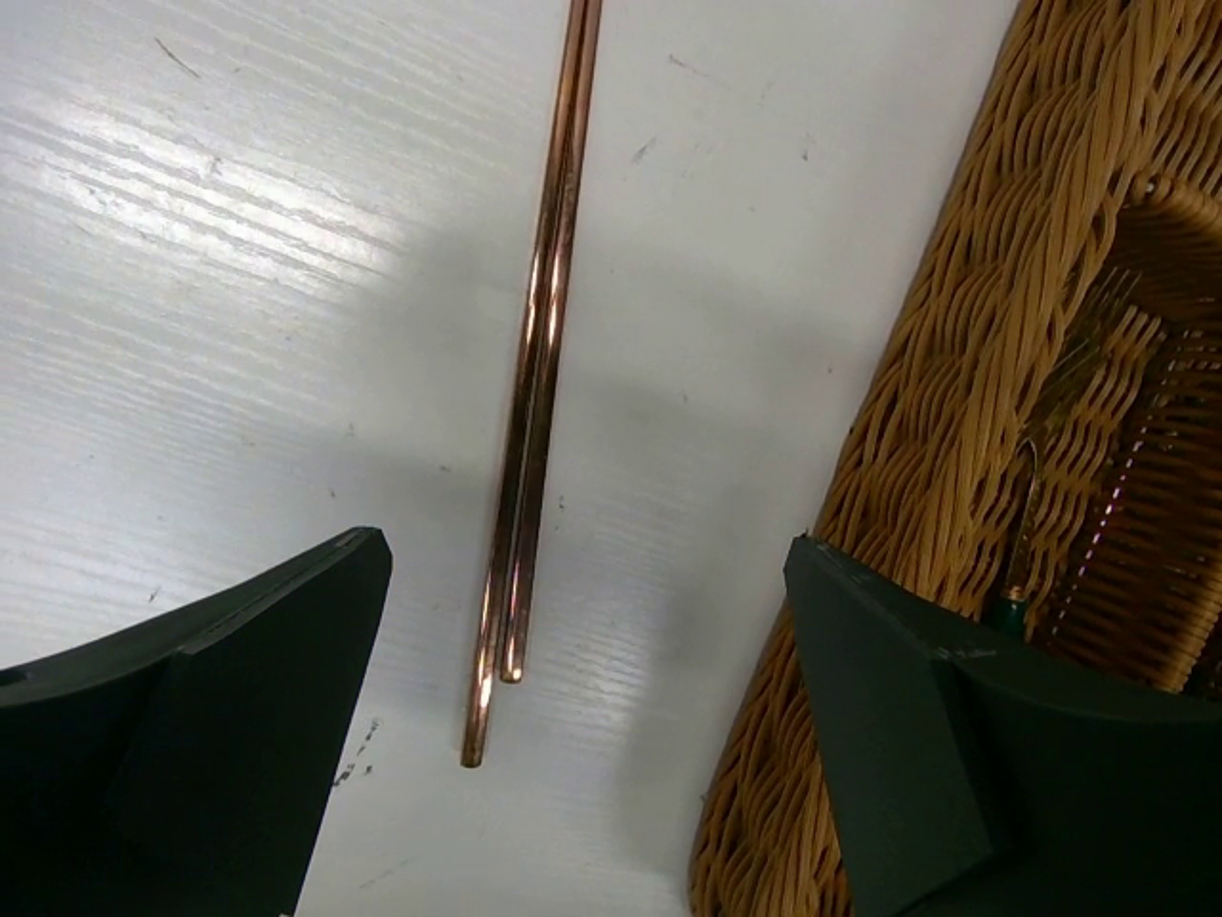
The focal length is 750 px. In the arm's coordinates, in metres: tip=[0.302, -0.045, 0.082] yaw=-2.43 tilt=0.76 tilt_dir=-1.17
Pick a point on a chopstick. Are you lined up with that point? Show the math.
Chopstick: pixel (527, 438)
Going straight down, the gripper lands at: (522, 482)
Offset right in the image ≈ 0.002 m
Offset up in the image ≈ 0.013 m
Image right, in the arm's axes = (cos(yaw), sin(yaw)) = (cos(-2.43), sin(-2.43)) = (-0.757, -0.653)
Image up, in the arm's axes = (-sin(yaw), cos(yaw)) = (0.653, -0.757)
Move = offset right × image right + offset up × image up = 0.002 × (-0.757, -0.653) + 0.013 × (0.653, -0.757) = (0.007, -0.011) m
New position = tip + move = (0.302, -0.045) + (0.007, -0.011) = (0.309, -0.056) m
Distance to move = √(0.007² + (-0.011)²) = 0.013 m
Lined up (within 0.02 m)? 0.013 < 0.02, so yes
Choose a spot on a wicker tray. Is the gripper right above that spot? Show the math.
Wicker tray: pixel (1093, 161)
Going straight down, the gripper lands at: (522, 482)
Offset right in the image ≈ 0.126 m
Offset up in the image ≈ 0.083 m
Image right, in the arm's axes = (cos(yaw), sin(yaw)) = (cos(-2.43), sin(-2.43)) = (-0.757, -0.653)
Image up, in the arm's axes = (-sin(yaw), cos(yaw)) = (0.653, -0.757)
Move = offset right × image right + offset up × image up = 0.126 × (-0.757, -0.653) + 0.083 × (0.653, -0.757) = (-0.041, -0.145) m
New position = tip + move = (0.302, -0.045) + (-0.041, -0.145) = (0.261, -0.190) m
Distance to move = √((-0.041)² + (-0.145)²) = 0.151 m
Lined up (within 0.02 m)? 0.151 ≥ 0.02, so no
